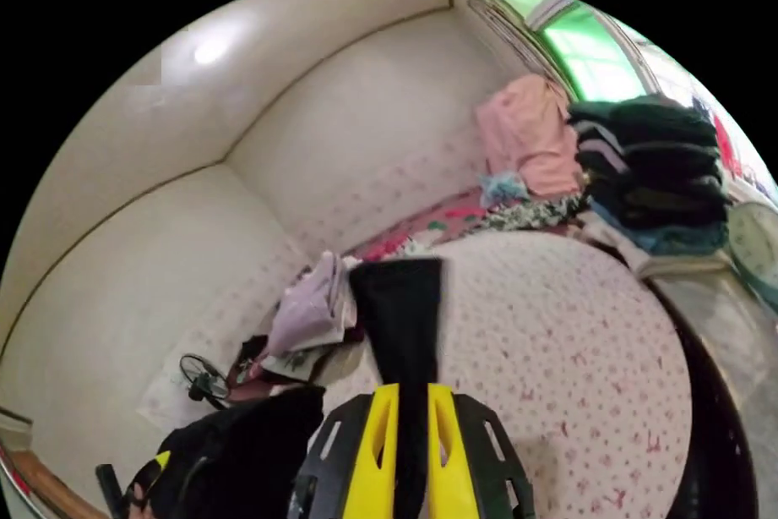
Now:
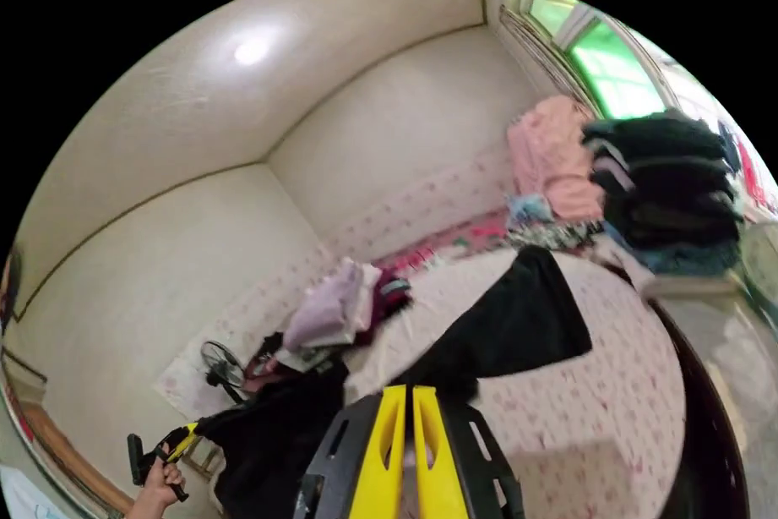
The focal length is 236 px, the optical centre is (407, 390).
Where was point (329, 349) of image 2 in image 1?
[319, 350]
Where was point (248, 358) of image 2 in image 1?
[229, 366]
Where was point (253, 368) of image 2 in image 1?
[236, 377]
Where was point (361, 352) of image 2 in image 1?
[353, 350]
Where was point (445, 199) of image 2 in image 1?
[415, 183]
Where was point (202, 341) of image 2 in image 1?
[180, 356]
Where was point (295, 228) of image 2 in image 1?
[262, 226]
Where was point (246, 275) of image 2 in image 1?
[216, 281]
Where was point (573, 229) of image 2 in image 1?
[552, 207]
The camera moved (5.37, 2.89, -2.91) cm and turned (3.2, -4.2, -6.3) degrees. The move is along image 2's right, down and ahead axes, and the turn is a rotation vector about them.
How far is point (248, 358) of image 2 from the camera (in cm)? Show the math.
Match in image 1: (229, 366)
Lens distortion: too large to triangulate
Depth: about 211.1 cm
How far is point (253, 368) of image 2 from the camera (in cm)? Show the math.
Match in image 1: (236, 377)
Lens distortion: too large to triangulate
Depth: about 203.6 cm
